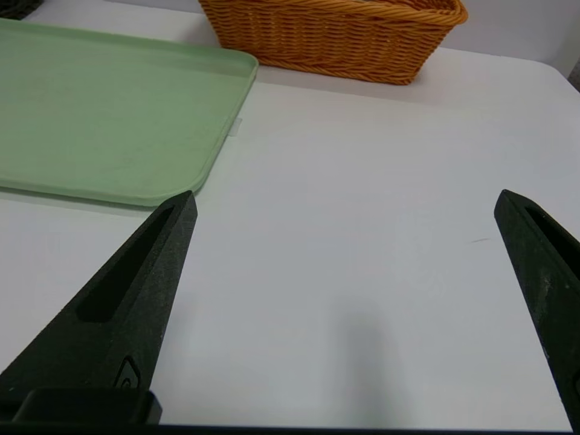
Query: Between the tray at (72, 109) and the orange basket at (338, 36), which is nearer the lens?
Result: the tray
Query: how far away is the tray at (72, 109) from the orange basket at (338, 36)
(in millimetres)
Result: approximately 258 mm
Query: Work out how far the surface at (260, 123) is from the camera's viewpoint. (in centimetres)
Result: approximately 35.1 cm
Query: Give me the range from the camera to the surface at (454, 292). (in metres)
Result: approximately 0.225 m
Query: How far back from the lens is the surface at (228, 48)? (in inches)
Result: approximately 17.6 in
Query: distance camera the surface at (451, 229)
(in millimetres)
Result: approximately 264 mm
